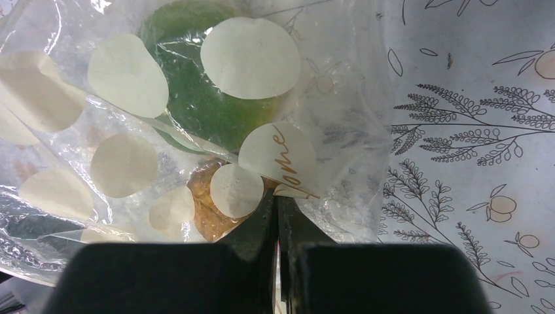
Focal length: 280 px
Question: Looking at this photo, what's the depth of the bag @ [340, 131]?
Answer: The image puts the bag @ [340, 131] at a depth of 148 millimeters.

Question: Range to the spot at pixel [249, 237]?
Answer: From where the picture was taken, the spot at pixel [249, 237] is about 83 millimeters away.

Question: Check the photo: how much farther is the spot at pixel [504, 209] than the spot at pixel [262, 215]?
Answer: Along the optical axis, the spot at pixel [504, 209] is offset behind the spot at pixel [262, 215] by 23 millimeters.

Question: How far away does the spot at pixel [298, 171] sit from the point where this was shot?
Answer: From where the picture was taken, the spot at pixel [298, 171] is about 129 millimeters away.

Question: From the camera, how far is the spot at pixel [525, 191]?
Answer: The depth of the spot at pixel [525, 191] is 121 millimeters.

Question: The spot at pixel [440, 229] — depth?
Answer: Looking through the camera, the spot at pixel [440, 229] is about 143 millimeters away.

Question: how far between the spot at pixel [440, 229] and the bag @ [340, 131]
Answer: The estimated distance from the bag @ [340, 131] to the spot at pixel [440, 229] is 72 millimeters.

